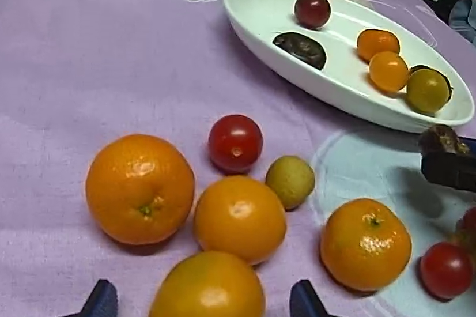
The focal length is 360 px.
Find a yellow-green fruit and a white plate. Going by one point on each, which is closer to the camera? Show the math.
Yellow-green fruit: pixel (290, 178), depth ≈ 16.4 cm
White plate: pixel (261, 8), depth ≈ 31.6 cm
Depths: 16.4 < 31.6
Closer to the camera: yellow-green fruit
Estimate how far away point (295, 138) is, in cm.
21.2
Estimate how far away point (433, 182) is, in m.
0.163
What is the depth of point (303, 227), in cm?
16.8
